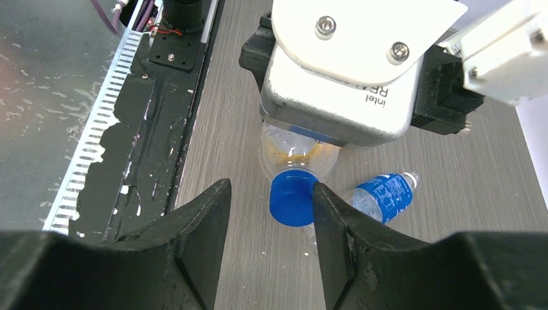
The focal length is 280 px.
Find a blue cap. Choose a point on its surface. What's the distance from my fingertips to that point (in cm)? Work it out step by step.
Where the fingertips would meet: at (269, 187), depth ≈ 14.9 cm
Blue cap: at (291, 186), depth ≈ 15.7 cm
Ahead = object depth - fingertip depth = 15.7 - 14.9 = 0.8 cm
Right of the fingertips ≈ 1.2 cm
Down from the fingertips ≈ 0.1 cm
Total distance = sqrt(ahead^2 + right^2 + down^2) = sqrt(0.8^2 + 1.2^2 + 0.1^2) = 1.4 cm
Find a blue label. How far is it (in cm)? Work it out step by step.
Position in the image: (387, 186)
Edges: (376, 176), (401, 211)
Apparent size = sqrt((401 - 376)^2 + (211 - 176)^2) = 43 px
True size ≈ 6.0 cm
Distance from the camera = focal length * true size / apparent size = 280 * 6.0 / 43 = 39.1 cm
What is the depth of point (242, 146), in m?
0.43
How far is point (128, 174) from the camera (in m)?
0.37
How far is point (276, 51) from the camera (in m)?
0.07
